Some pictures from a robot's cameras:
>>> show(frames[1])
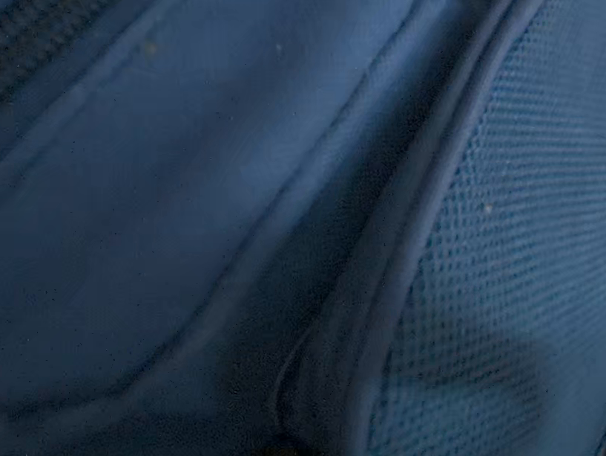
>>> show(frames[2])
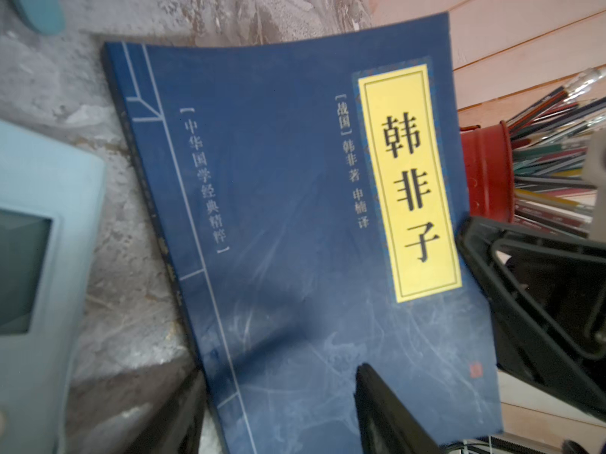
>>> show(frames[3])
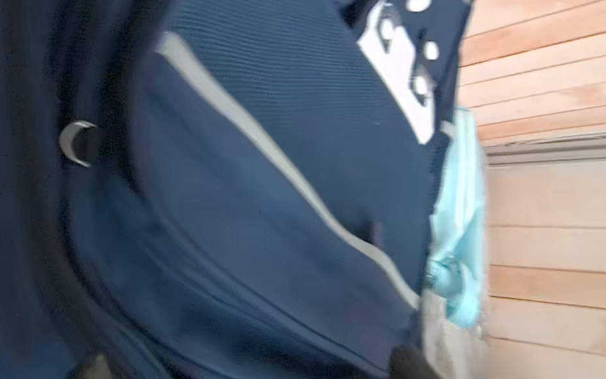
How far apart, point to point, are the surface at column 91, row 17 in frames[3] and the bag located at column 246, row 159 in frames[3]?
Approximately 7.4 centimeters.
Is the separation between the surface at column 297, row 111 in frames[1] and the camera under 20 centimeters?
Yes.
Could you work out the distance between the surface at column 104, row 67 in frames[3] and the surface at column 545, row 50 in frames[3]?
Approximately 71.7 centimeters.
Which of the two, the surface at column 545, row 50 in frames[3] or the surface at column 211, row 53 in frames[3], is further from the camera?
The surface at column 545, row 50 in frames[3].
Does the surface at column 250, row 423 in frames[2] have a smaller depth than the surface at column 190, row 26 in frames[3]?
Yes.
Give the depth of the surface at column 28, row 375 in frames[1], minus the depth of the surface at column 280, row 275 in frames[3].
-10.7 centimeters.
